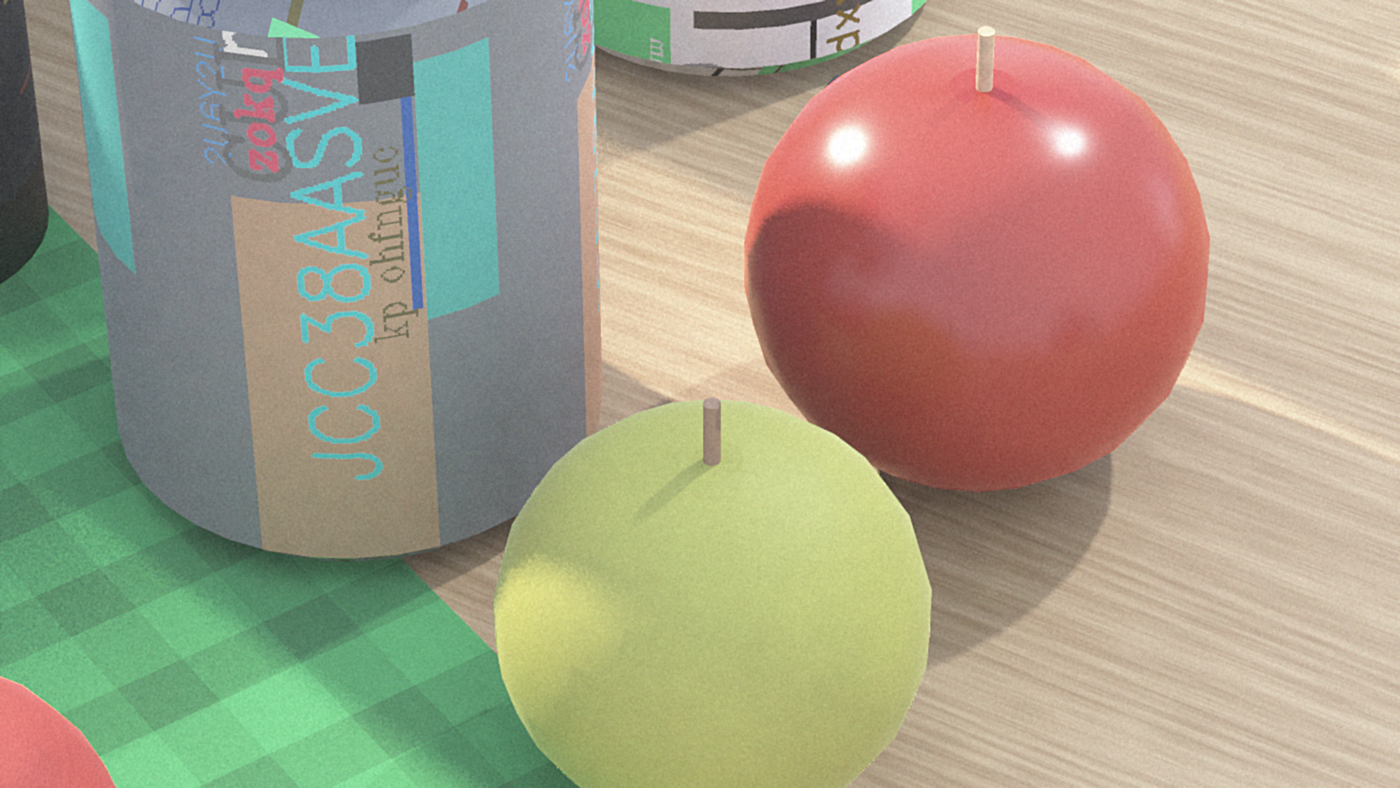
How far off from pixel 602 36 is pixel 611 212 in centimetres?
4.2

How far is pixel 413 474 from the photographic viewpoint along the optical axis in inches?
25.84

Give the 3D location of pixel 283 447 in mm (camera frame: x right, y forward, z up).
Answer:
(-62, 652, -8)

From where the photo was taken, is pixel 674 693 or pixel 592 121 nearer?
pixel 674 693

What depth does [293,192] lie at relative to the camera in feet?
2.038

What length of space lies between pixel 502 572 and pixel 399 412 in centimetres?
4.5

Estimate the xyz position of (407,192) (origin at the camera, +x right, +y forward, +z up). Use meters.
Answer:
(-0.042, 0.624, 0.029)

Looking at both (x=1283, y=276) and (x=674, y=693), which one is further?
(x=1283, y=276)

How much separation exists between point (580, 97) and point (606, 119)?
121 mm

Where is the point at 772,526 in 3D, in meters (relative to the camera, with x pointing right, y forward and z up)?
(0.010, 0.595, -0.018)

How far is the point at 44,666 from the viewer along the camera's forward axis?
65.5cm

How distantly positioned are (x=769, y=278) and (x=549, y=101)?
50mm

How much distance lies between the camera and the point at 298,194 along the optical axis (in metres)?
0.621

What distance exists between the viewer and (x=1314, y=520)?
680 mm

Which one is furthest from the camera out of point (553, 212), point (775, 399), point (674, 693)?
point (775, 399)

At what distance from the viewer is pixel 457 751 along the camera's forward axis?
0.640 m

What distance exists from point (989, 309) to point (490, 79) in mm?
82

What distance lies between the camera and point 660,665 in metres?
0.591

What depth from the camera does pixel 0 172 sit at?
2.350 ft

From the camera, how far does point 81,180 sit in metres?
0.751

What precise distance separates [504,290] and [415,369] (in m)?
0.018

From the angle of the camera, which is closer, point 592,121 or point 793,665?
point 793,665

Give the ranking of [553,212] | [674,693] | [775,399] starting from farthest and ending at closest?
[775,399] → [553,212] → [674,693]
